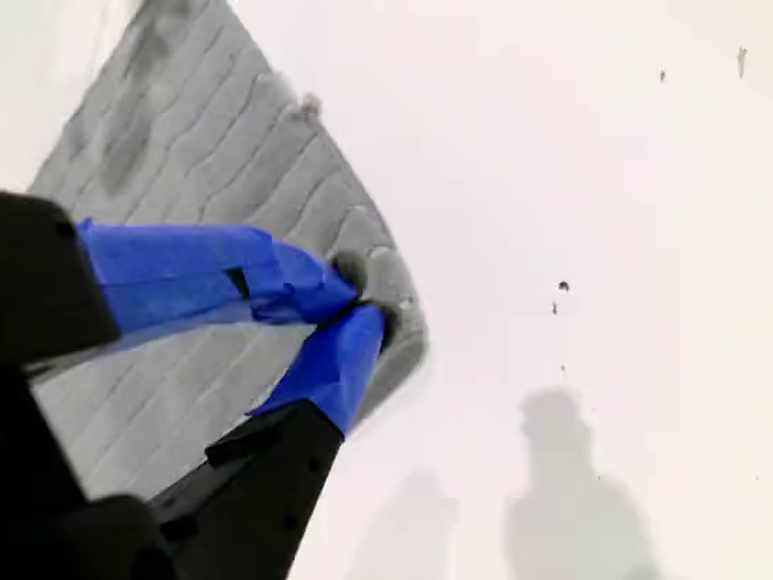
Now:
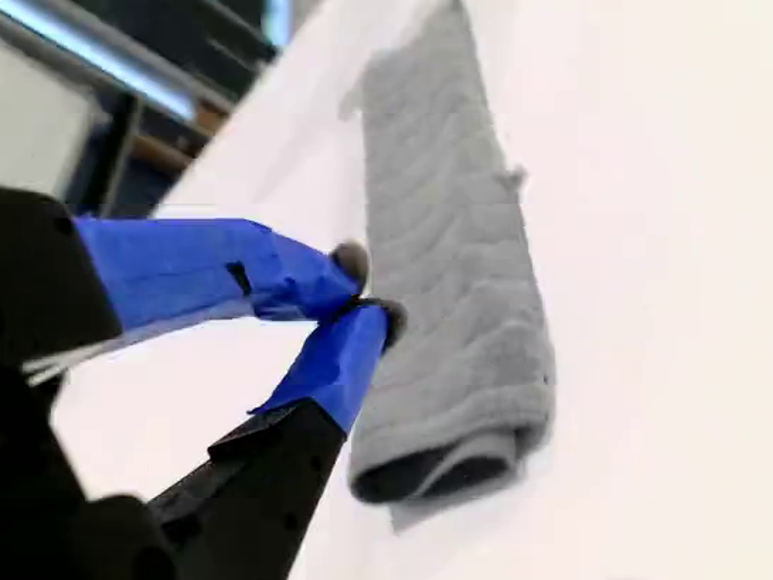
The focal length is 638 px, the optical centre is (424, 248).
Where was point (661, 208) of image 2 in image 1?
[400, 219]
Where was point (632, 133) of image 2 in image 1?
[359, 142]
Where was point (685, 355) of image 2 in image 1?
[447, 358]
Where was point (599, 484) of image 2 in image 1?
[402, 489]
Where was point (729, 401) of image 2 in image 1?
[487, 394]
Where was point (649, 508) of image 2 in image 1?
[445, 502]
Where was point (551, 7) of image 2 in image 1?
out of view
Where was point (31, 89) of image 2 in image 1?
out of view
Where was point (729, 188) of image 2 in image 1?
[452, 195]
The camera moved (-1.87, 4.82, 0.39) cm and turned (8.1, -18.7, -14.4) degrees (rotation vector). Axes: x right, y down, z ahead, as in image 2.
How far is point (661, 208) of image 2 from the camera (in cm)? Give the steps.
In image 1: (400, 219)
Lens distortion: small
Without the rotation = (400, 219) rotated by (-8.1, 18.7, 14.4) degrees = (609, 332)
Parallax in y = 332 - 208 = 124 px
Pixels from centre = 332 - 248 = 84 px
Depth = (focal length * move down - pixels from centre * move ahead) / parallax = (638 * 4.82 - 84 * 0.39) / 124 = (3075.16 - 32.76) / 124 = 3042.4 / 124 = 24.5 cm
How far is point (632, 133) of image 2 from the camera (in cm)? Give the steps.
In image 1: (359, 142)
Lens distortion: small
Without the rotation = (359, 142) rotated by (-8.1, 18.7, 14.4) degrees = (585, 245)
Parallax in y = 245 - 133 = 112 px
Pixels from centre = 245 - 248 = -3 px
Depth = (focal length * move down - pixels from centre * move ahead) / parallax = (638 * 4.82 - (-3) * 0.39) / 112 = (3075.16 - (-1.17)) / 112 = 3076.33 / 112 = 27.5 cm
